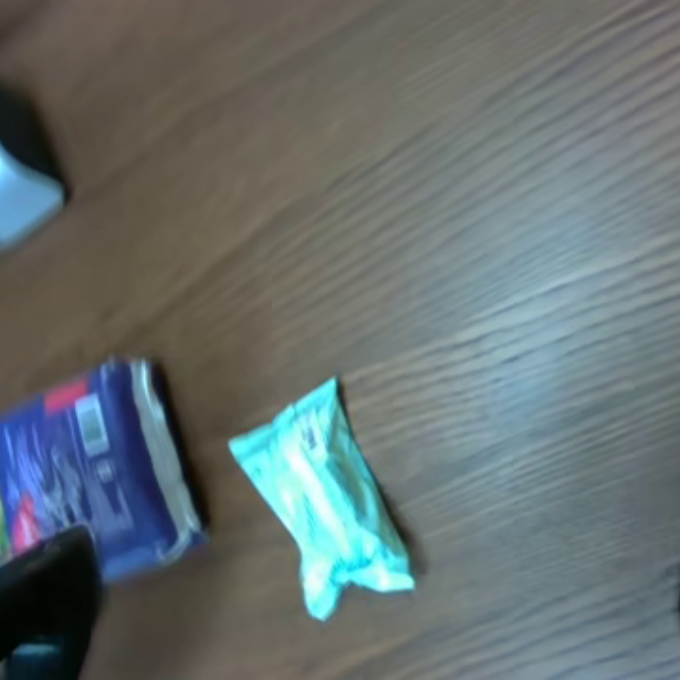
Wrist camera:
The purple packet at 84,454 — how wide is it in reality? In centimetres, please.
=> 12.4cm
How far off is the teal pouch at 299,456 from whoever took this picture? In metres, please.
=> 0.377m
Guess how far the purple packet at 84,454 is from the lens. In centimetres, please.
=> 39.4cm
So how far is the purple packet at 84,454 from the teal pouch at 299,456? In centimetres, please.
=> 14.3cm
